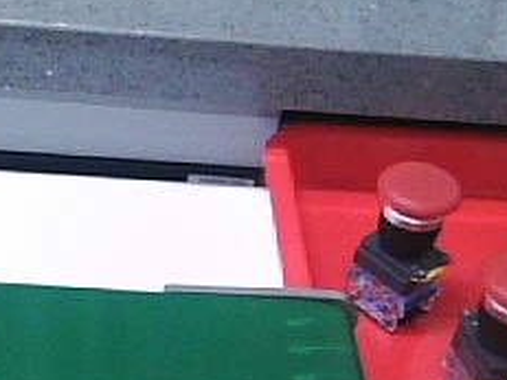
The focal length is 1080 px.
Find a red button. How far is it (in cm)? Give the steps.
Pixel: (422, 192)
Endpoints: (383, 175), (458, 206)
Apparent span = sqrt((458 - 383)^2 + (206 - 175)^2) = 81 px
Physical span ≈ 3.6 cm
Depth = focal length * physical span / apparent span = 1080 * 3.6 / 81 = 48.0 cm
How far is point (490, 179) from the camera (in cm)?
60.6
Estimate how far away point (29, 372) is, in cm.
39.5
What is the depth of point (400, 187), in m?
0.488
